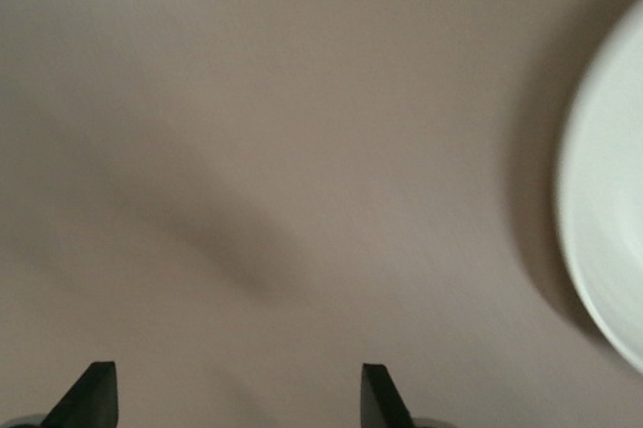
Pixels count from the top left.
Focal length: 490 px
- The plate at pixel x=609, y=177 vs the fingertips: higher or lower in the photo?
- Higher.
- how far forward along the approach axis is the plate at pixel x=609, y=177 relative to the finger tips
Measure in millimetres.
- 56 mm.
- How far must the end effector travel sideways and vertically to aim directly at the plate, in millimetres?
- Right 162 mm, up 74 mm.
